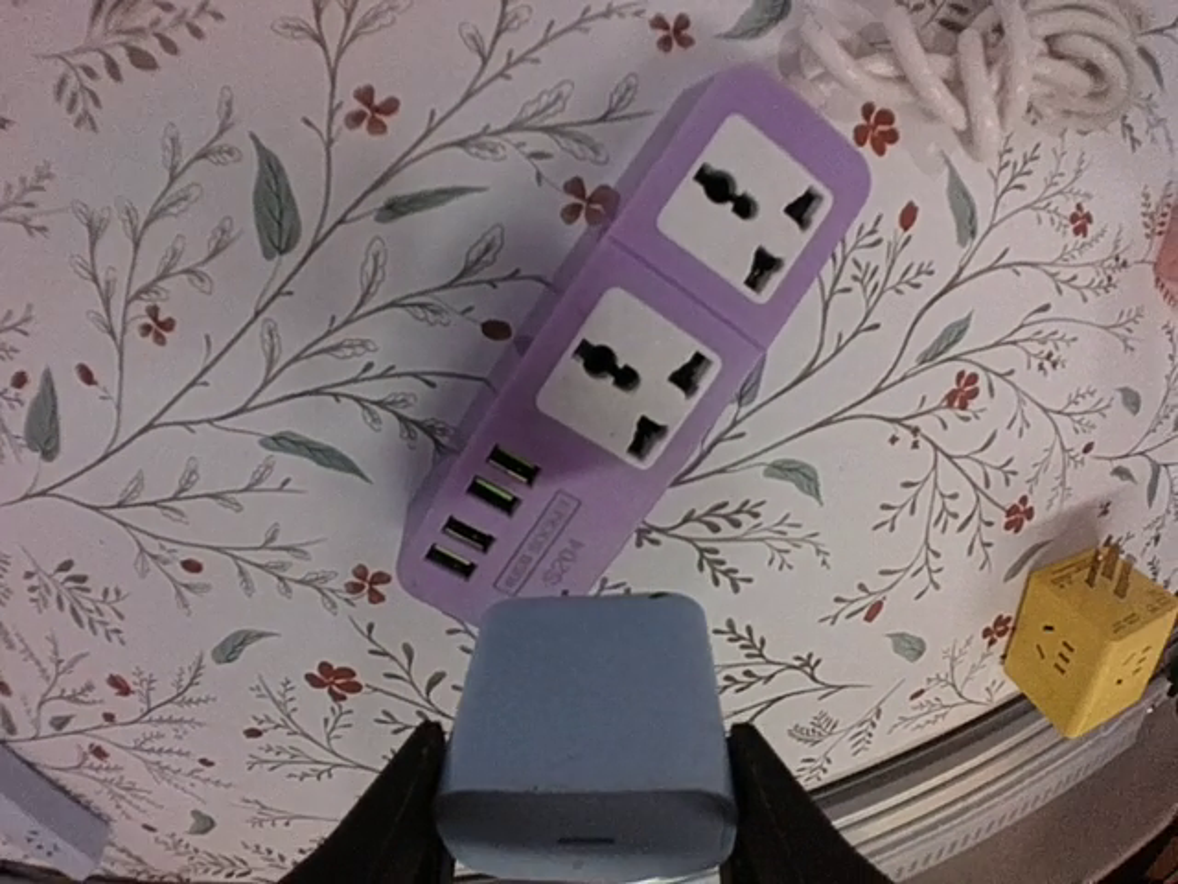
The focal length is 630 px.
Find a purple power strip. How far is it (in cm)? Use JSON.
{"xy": [742, 192], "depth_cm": 13.5}
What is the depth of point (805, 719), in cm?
23.9
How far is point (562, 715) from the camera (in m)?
0.082
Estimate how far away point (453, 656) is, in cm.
20.2
